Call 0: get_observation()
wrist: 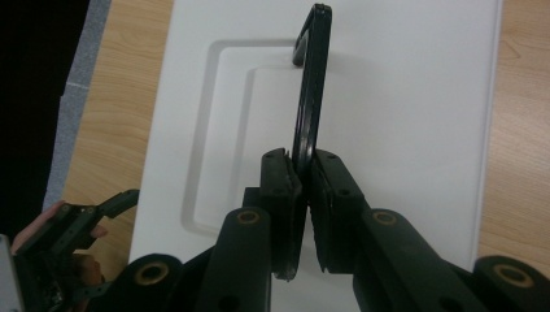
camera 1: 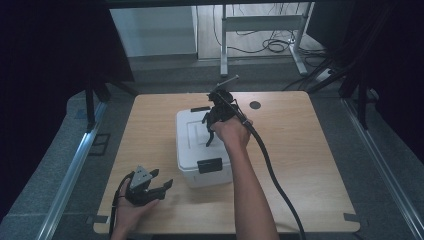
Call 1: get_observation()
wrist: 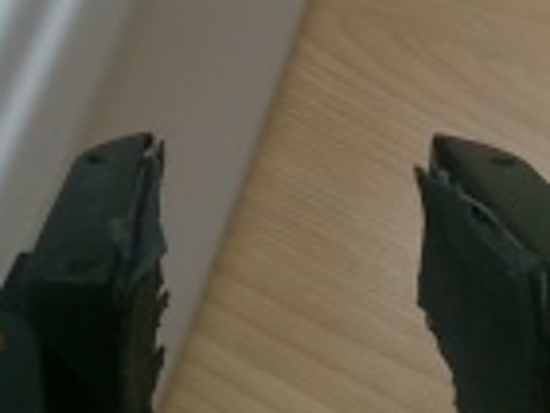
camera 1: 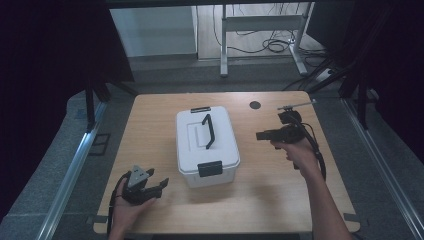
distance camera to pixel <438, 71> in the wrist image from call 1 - 287mm
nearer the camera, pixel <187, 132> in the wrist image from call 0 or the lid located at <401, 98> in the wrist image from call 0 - the lid located at <401, 98> in the wrist image from call 0
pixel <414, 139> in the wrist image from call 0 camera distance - 140mm
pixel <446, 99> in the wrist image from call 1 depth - 283mm
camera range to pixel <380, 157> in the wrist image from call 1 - 284mm
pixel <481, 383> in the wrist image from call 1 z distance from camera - 89mm
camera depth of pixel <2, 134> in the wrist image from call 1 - 167mm
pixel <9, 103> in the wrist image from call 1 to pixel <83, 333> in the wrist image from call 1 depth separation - 92mm
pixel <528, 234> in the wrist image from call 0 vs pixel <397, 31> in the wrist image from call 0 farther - pixel <528, 234> in the wrist image from call 0
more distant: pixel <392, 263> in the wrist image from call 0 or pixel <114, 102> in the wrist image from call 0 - pixel <114, 102> in the wrist image from call 0
